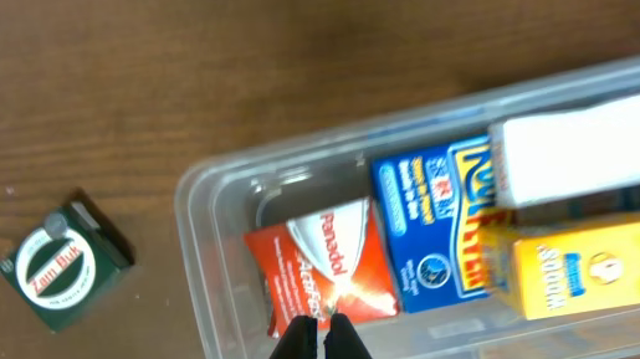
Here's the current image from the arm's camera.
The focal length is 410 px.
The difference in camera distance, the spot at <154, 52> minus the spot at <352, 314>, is 6.2 centimeters.
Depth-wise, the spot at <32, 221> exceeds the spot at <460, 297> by 4.2 centimeters.
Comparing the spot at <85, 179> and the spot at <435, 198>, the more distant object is the spot at <85, 179>.
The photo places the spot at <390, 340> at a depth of 27.9 centimeters.
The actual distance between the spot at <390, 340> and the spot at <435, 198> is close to 10.7 centimeters.
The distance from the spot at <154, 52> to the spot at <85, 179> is 10.8 centimeters.
